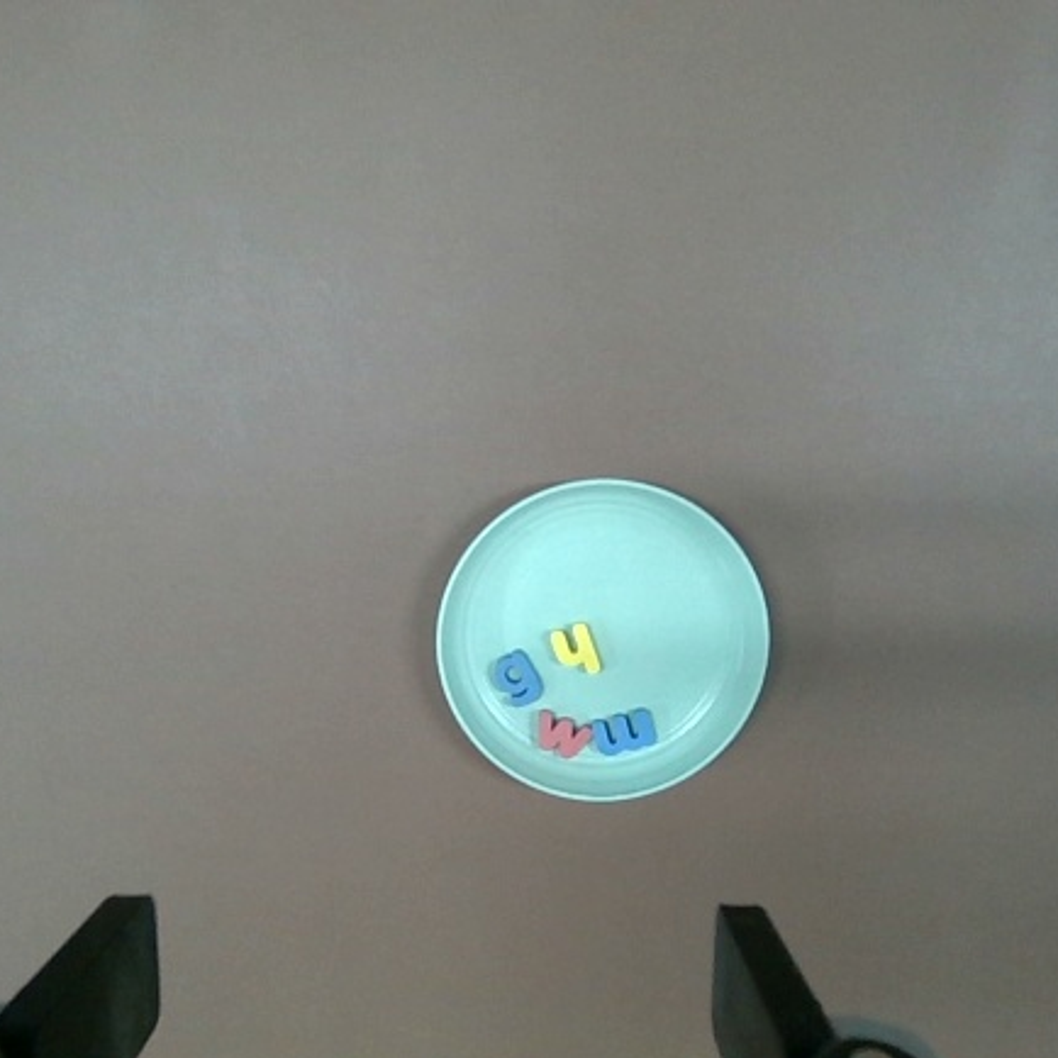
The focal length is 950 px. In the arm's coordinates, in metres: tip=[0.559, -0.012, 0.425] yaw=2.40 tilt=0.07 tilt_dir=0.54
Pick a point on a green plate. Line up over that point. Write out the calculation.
Green plate: pixel (649, 557)
Where the gripper would land: (495, 588)
Offset right in the image ~ 0.095 m
Offset up in the image ~ 0.018 m
Image right, in the arm's axes = (cos(yaw), sin(yaw)) = (cos(2.40), sin(2.40)) = (-0.737, 0.675)
Image up, in the arm's axes = (-sin(yaw), cos(yaw)) = (-0.675, -0.737)
Move = offset right * image right + offset up * image up = 0.095 * (-0.737, 0.675) + 0.018 * (-0.675, -0.737) = (-0.082, 0.051) m
Target = tip + move = (0.559, -0.012) + (-0.082, 0.051) = (0.477, 0.039) m
Length of the move = sqrt((-0.082)**2 + 0.051**2) = 0.097 m
Already lined up (within 0.02 m)? 0.097 >= 0.02, so no
